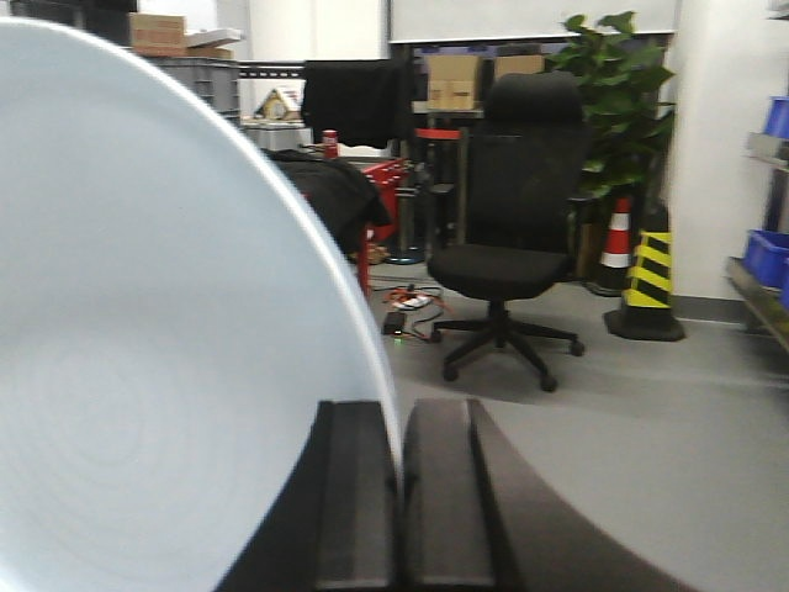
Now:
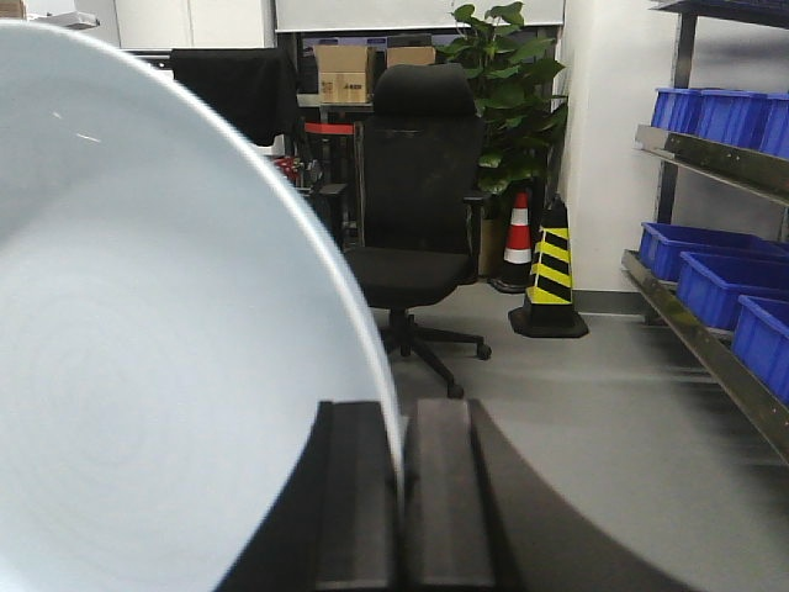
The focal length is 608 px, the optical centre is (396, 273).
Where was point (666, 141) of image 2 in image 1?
[778, 148]
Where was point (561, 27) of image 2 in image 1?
[672, 35]
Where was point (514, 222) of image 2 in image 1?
[613, 227]
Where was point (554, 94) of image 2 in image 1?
[662, 101]
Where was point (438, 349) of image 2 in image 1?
[533, 343]
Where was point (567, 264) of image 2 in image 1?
[668, 268]
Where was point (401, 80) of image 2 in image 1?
[511, 87]
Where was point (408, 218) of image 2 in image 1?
[510, 218]
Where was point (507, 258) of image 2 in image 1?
[604, 262]
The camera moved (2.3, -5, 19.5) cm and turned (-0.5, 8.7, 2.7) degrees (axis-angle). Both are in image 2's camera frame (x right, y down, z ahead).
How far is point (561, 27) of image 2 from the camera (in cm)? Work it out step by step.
Same point in image 1: (672, 35)
Lens distortion: small
With the camera's turn undone = (672, 35) rotated by (0.5, -8.7, -2.7) degrees = (557, 32)
Disparity in y = 32 - 27 = 5 px, too small to triangulate
Estimated depth ~ 312.9 cm
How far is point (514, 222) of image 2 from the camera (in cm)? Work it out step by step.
Same point in image 1: (613, 227)
Lens distortion: small
With the camera's turn undone = (613, 227) rotated by (0.5, -8.7, -2.7) degrees = (511, 216)
Disparity in y = 216 - 222 = -6 px, too small to triangulate
Estimated depth ~ 321.9 cm
